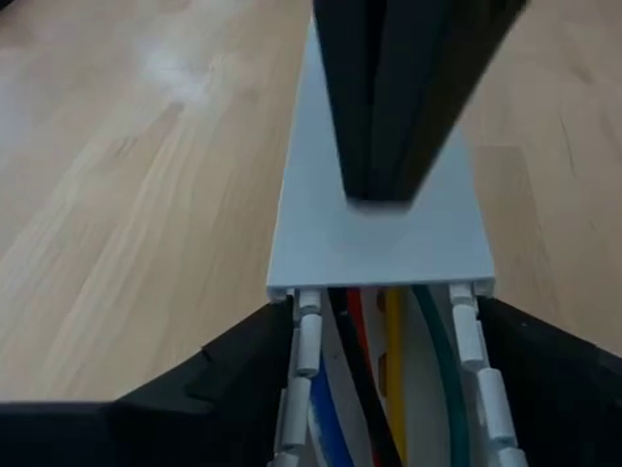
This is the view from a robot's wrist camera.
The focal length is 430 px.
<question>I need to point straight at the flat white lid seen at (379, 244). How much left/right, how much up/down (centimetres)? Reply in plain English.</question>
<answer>0.3 cm left and 2.1 cm up to line up with the flat white lid seen at (379, 244).</answer>
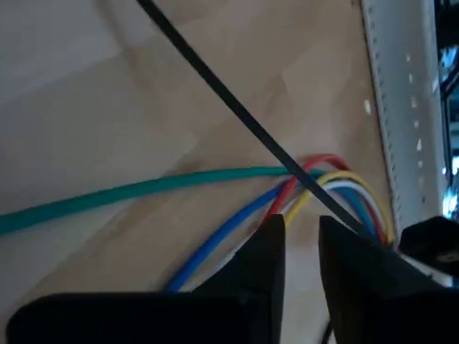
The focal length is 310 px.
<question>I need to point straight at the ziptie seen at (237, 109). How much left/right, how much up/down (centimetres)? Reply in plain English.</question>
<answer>2.5 cm left and 3.2 cm up to line up with the ziptie seen at (237, 109).</answer>
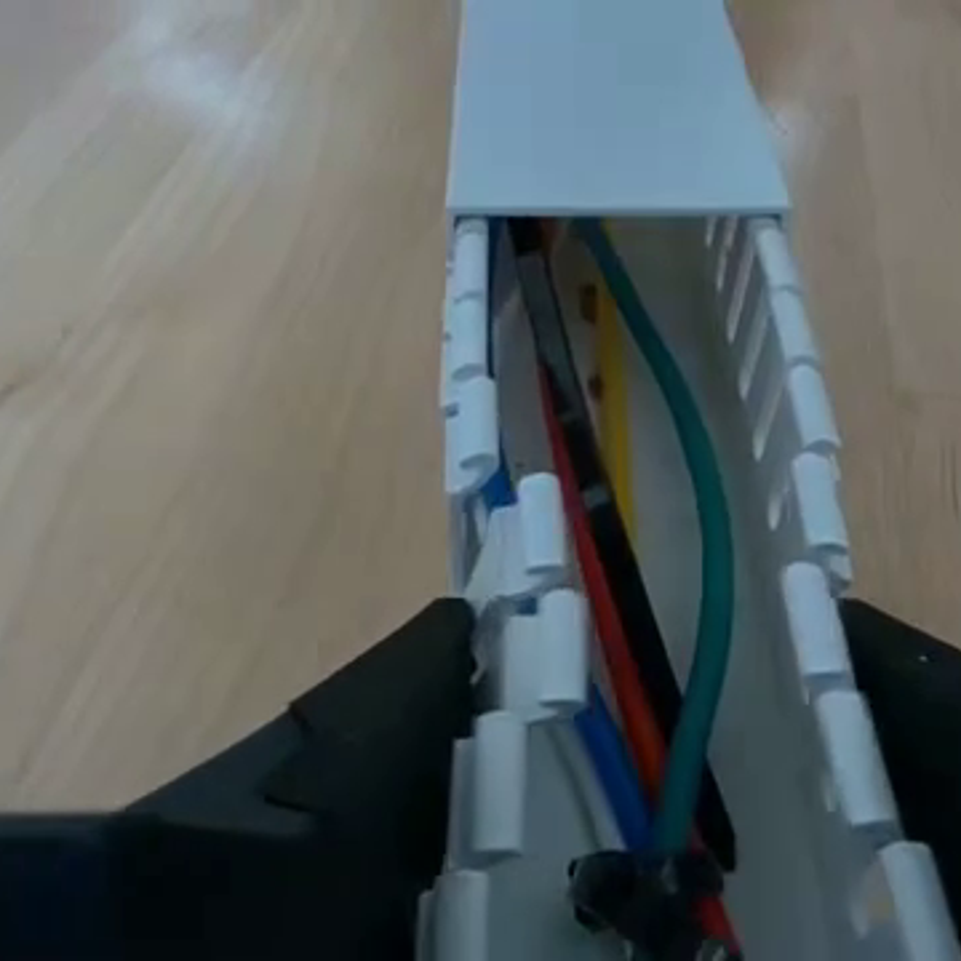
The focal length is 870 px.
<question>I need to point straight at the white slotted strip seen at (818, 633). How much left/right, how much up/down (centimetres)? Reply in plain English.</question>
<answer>1.5 cm right and 1.0 cm up to line up with the white slotted strip seen at (818, 633).</answer>
